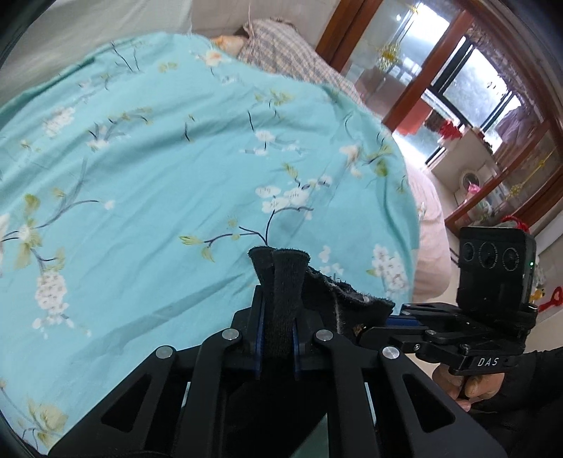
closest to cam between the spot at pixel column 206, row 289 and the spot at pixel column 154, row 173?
spot at pixel column 206, row 289

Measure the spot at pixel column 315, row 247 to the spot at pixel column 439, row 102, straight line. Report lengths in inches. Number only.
120.6

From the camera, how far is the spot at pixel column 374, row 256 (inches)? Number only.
9.4

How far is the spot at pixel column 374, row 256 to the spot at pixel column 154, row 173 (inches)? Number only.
10.4

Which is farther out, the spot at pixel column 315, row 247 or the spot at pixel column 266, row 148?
spot at pixel column 266, row 148

